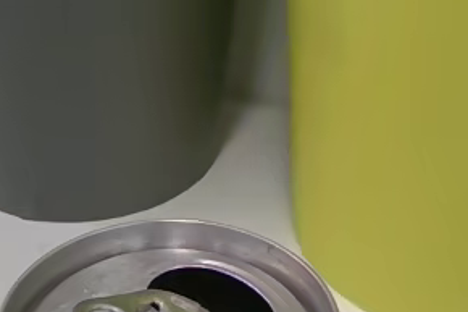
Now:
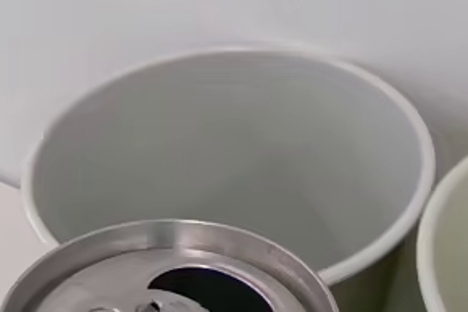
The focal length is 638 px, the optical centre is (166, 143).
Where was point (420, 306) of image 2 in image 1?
[285, 57]
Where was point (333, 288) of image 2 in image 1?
out of view
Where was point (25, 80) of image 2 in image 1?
out of view
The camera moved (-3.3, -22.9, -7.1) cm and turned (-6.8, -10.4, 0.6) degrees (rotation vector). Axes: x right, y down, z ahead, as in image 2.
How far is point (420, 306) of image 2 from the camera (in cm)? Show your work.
Match in image 1: (285, 57)
Lens distortion: small
With the camera's turn undone = (285, 57) rotated by (6.8, 10.4, -0.6) degrees = (414, -31)
Shift in y = -31 - 306 = -337 px
Pixels from centre = -31 - 143 = -174 px
Depth = (focal length × move down - pixels from centre × move ahead) / shift = (638 × (-22.9) - (-174) × (-7.1)) / (-337) = (-14610.2 - 1235.4) / (-337) = -15845.6 / (-337) = 47.0 cm
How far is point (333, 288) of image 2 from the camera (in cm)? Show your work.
Match in image 1: out of view, so can't triangulate
Depth ≈ 24.8 cm
